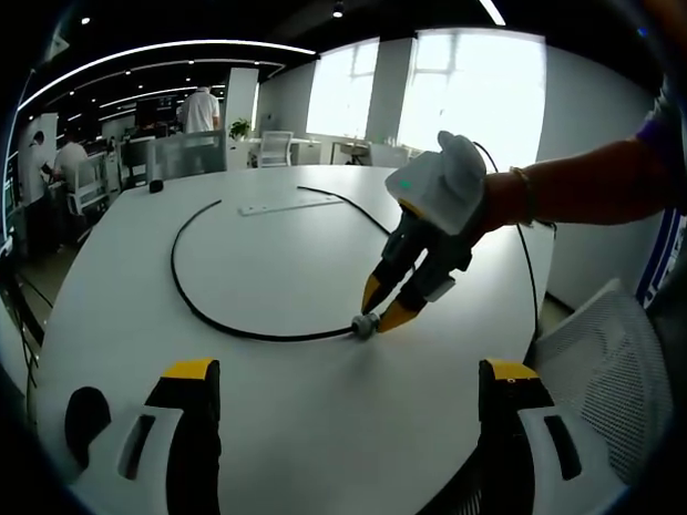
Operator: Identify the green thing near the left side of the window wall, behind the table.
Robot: It is a leafy potted plant.
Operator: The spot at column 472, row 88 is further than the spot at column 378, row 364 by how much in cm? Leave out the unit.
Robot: 167.6
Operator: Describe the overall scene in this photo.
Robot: A fisheye view shows a white table in an office, with black cable lying across it and a person's arm reaching in from the right with a white and black gripper device. The device's yellow-tipped fingers hold a small metallic piece at the end of a cable. In the background there are people, chairs, bright windows and strip lights on a dark ceiling.
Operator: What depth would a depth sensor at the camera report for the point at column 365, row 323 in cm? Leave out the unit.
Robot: 24.2
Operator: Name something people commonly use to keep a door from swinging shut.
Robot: A doorstop
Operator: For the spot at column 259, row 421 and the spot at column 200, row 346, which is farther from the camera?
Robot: spot at column 200, row 346
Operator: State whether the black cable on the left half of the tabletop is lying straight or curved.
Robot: It is curved, bending round in a wide arc.
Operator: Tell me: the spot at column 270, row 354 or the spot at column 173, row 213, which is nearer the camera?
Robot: spot at column 270, row 354
